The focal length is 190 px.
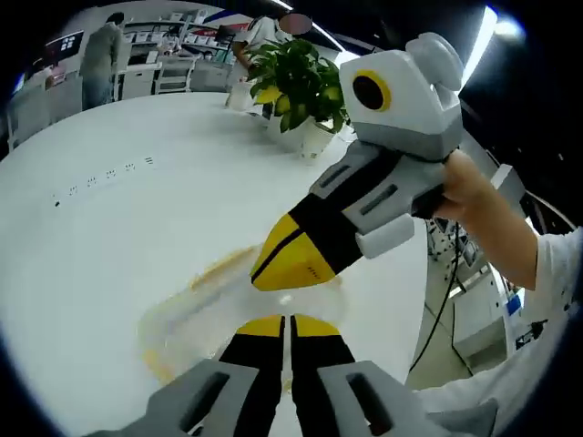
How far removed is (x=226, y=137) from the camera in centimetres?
45.2

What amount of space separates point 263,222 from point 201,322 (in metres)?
0.18

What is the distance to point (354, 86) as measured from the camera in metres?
0.09

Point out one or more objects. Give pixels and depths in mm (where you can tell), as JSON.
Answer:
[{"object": "clear food container", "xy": [205, 309]}, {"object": "white table", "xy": [118, 218]}, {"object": "potted plant", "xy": [296, 86], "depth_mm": 367}]

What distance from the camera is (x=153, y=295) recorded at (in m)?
0.16

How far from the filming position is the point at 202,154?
365 millimetres

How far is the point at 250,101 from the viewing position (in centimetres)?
65.3

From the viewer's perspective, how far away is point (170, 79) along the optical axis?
1633 millimetres

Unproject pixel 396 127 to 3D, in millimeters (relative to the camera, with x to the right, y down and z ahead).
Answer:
(61, -55, 85)

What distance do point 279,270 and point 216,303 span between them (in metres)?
0.13

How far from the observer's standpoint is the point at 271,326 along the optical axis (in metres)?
0.09

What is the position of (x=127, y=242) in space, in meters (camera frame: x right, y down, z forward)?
(-0.204, 0.022, 0.181)

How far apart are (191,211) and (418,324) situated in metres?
0.46

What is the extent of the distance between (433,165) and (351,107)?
66 mm

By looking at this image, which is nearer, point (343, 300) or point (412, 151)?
point (412, 151)

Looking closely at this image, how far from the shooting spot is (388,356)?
21.6cm

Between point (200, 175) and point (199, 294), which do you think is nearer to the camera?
point (199, 294)

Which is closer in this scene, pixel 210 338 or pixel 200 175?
pixel 210 338
